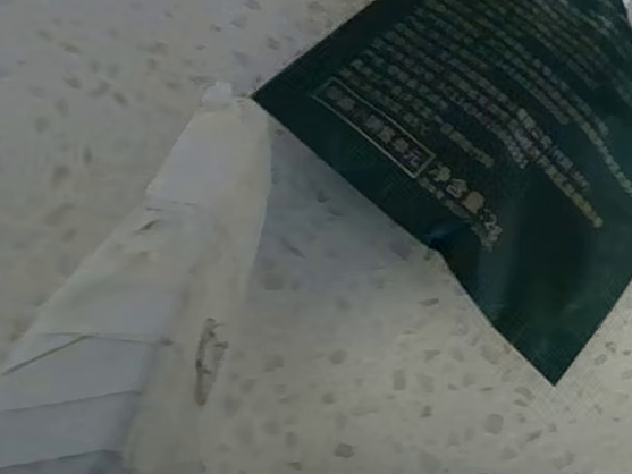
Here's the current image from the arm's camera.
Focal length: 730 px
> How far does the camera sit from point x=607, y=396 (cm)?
That's 13.0cm.
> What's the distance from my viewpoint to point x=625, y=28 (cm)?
Maybe 14.9cm.
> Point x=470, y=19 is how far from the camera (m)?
Depth: 0.146m.
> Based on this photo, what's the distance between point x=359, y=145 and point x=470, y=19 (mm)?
Around 38mm, point to point.
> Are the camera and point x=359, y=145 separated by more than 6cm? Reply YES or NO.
YES
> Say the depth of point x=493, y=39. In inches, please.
Maybe 5.7in.
